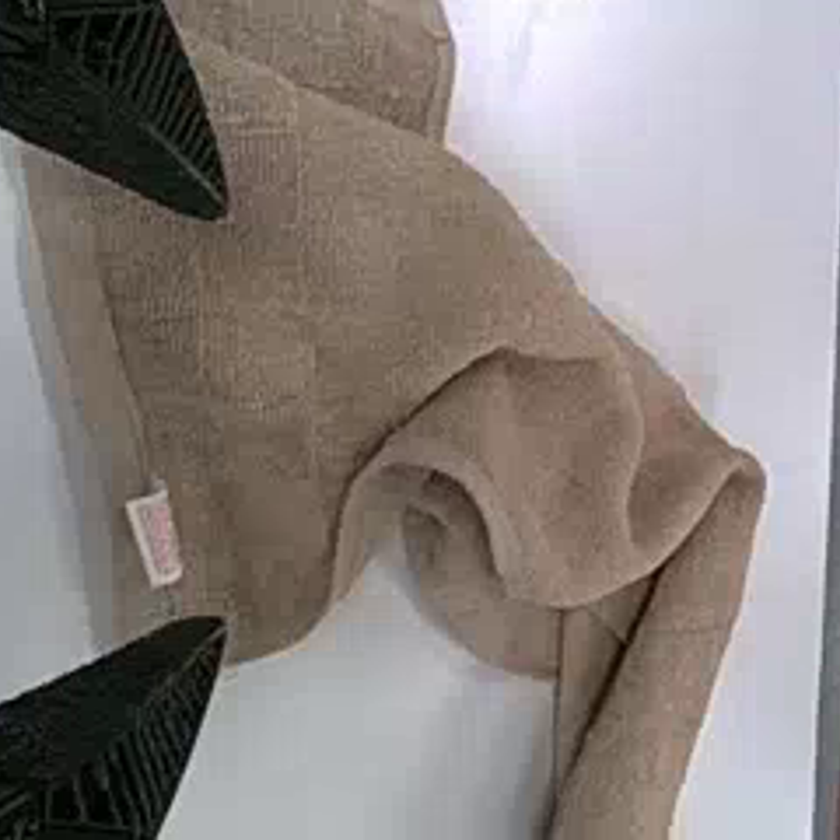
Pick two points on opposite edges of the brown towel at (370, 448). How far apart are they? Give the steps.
Actual size ~ 17.3 cm
Edges: (277, 649), (490, 189)
Size in pixels = sqrt((490 - 277)**2 + (649 - 189)**2) = 507 px
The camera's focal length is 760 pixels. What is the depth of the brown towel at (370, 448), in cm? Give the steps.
Distance = focal length * actual size / size in pixels = 760 * 17.3 / 507 = 25.9 cm
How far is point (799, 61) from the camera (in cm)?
39.6
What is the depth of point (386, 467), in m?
0.250
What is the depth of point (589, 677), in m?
0.363
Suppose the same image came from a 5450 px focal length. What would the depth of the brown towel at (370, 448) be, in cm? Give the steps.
Distance = focal length * actual size / size in pixels = 5450 * 17.3 / 507 = 186.0 cm
